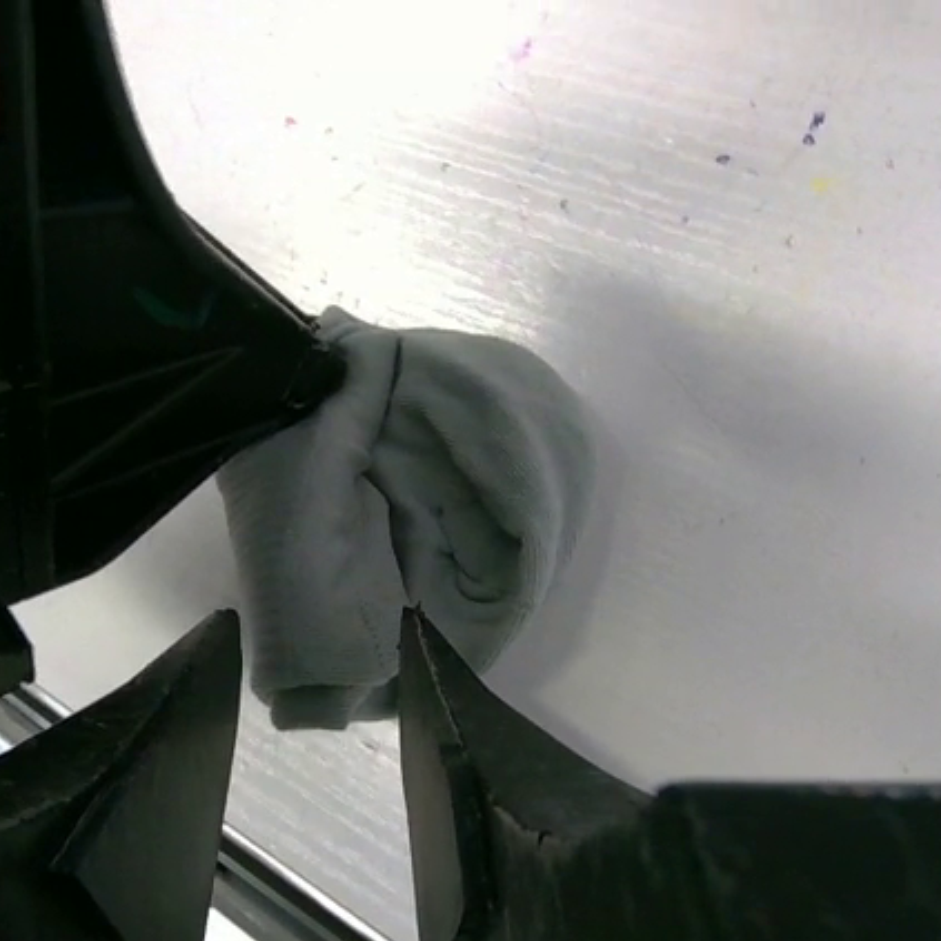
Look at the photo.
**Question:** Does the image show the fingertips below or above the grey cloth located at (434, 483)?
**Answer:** below

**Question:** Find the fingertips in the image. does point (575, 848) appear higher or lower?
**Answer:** lower

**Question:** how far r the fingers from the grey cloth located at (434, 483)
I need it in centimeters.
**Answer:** 4.5

